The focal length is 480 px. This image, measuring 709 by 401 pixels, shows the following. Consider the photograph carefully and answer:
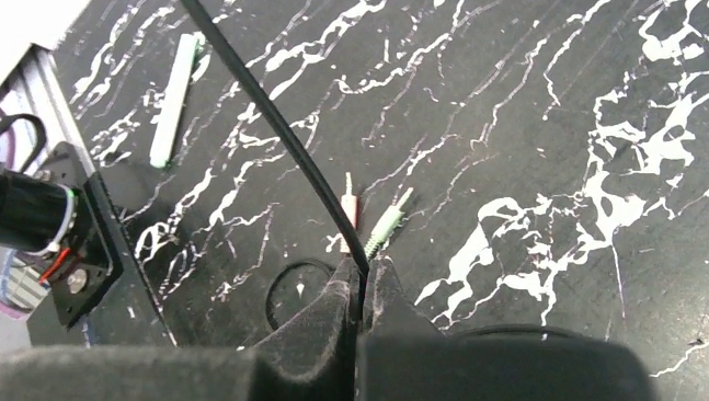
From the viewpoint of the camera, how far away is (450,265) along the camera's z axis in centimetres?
23.6

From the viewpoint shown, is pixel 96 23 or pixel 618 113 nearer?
pixel 618 113

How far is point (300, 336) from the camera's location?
8.5 centimetres

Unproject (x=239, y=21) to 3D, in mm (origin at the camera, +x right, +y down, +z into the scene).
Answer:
(-95, -150, 410)

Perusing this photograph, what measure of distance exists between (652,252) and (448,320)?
3.76 inches

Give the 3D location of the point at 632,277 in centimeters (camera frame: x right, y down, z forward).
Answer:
(11.8, 3.3, 19.0)

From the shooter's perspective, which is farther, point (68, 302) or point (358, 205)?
point (68, 302)

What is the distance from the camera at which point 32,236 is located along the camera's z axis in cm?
40.5

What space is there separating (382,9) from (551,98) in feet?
0.463

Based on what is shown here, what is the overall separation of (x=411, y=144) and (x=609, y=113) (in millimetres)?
105

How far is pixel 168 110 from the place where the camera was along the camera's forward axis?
16.16 inches

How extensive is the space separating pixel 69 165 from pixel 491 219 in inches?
16.47

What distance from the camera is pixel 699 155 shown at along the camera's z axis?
0.627ft

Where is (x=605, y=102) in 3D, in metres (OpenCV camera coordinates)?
(0.121, -0.047, 0.221)

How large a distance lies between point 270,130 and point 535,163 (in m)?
0.190

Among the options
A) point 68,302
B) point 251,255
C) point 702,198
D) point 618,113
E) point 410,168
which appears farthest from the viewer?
point 68,302

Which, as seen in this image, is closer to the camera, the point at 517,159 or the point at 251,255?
the point at 517,159

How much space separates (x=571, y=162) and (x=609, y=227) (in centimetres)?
3.7

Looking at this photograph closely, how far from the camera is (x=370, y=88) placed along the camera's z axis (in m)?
0.305

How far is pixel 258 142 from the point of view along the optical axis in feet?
1.135

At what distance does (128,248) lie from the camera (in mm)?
395

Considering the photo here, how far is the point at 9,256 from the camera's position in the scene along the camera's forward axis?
489mm

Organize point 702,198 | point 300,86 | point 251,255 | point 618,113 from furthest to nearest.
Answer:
1. point 300,86
2. point 251,255
3. point 618,113
4. point 702,198
